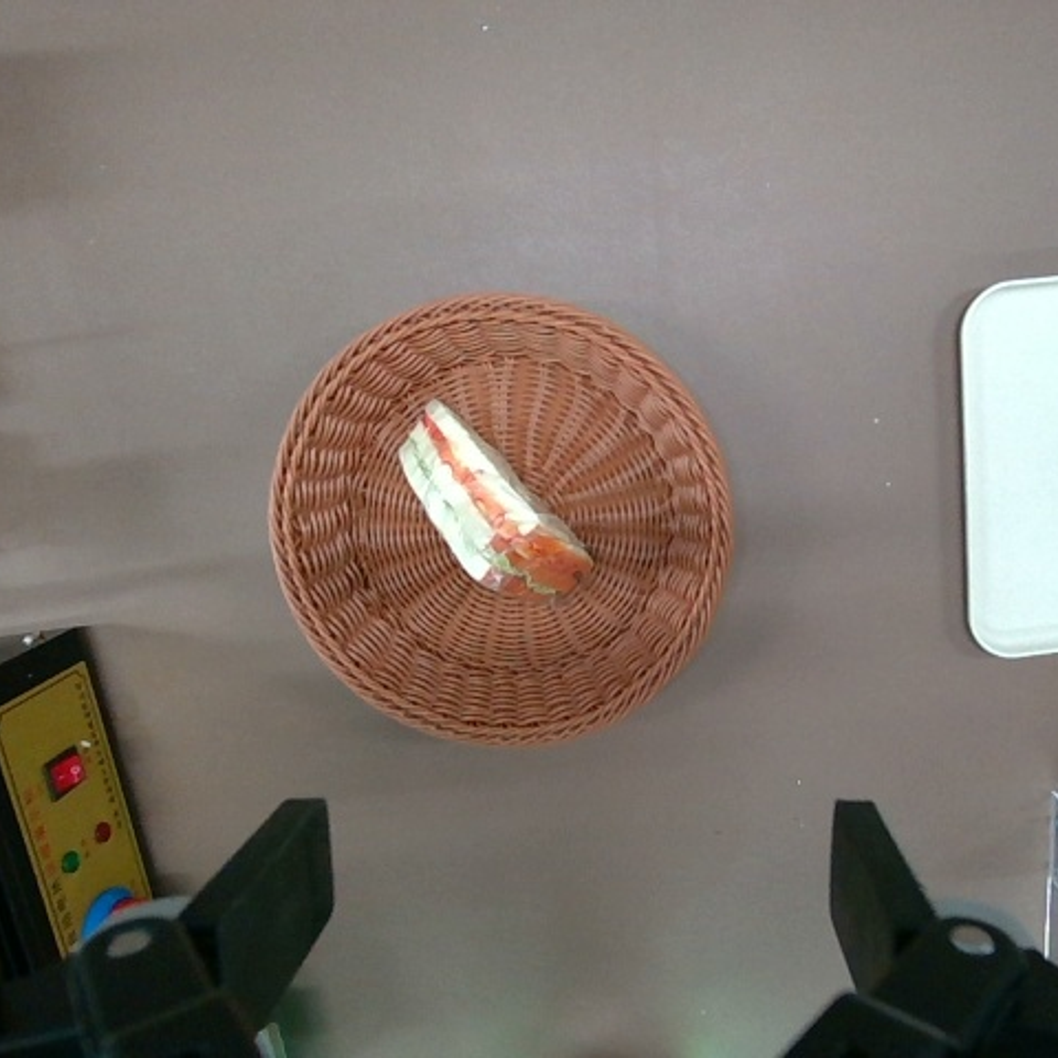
distance from the basket at (360, 598) to the yellow panel at (71, 805): 23.0cm
distance from camera to the basket: 58.8cm
the basket width, estimated: 29.3cm
